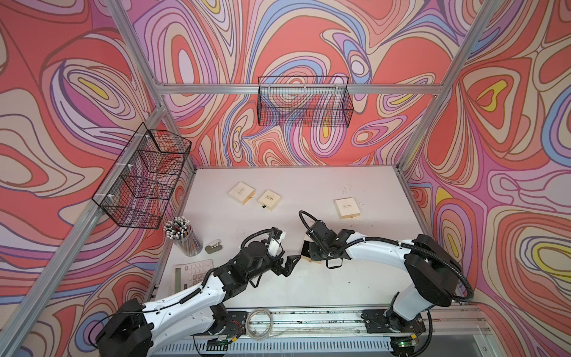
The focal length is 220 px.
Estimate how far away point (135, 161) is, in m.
0.744
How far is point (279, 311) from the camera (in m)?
0.774
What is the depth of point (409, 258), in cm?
46.6
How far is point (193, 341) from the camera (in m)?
0.704
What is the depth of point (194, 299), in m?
0.507
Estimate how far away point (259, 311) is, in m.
0.761
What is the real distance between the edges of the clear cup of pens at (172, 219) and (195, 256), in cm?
18.9
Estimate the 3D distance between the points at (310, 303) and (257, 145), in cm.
78.1
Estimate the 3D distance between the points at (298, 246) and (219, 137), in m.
0.662
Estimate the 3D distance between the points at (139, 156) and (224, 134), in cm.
41.6
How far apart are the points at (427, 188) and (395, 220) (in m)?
0.221
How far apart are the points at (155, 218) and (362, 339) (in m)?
0.767
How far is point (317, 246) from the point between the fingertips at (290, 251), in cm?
10.2
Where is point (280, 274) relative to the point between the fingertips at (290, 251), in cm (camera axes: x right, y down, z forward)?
-3.3, 4.9, -8.7
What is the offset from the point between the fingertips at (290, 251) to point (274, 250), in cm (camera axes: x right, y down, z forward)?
-5.5, -3.1, -9.4
